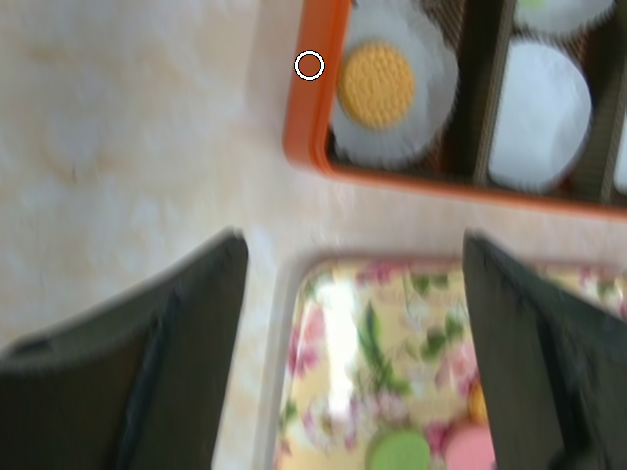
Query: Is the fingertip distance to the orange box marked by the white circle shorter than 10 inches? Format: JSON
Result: {"estimate": true}
